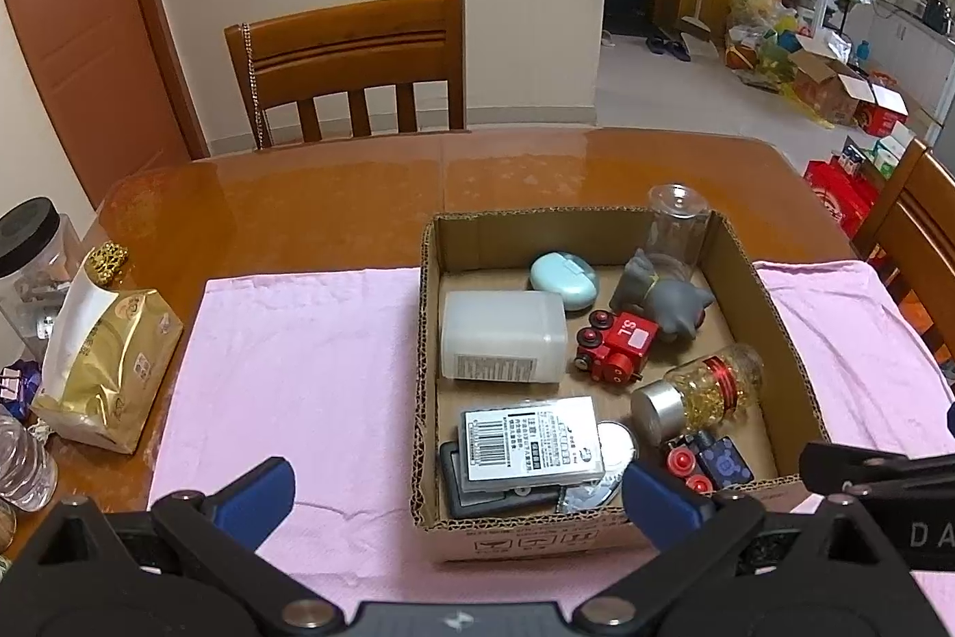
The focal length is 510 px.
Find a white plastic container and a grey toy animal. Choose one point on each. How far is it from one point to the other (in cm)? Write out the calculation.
White plastic container: at (496, 334), depth ≈ 32.7 cm
Grey toy animal: at (671, 303), depth ≈ 34.7 cm
Offset in the image plane ≈ 13.2 cm
Depth offset = 34.7 − 32.7 = 2.0 cm
Straight-line distance = √(offset in the image plane² + depth offset²) = √(13.2² + 2.0²) = 13.4 cm
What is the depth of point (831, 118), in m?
2.246
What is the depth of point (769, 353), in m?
0.319
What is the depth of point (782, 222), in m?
0.488
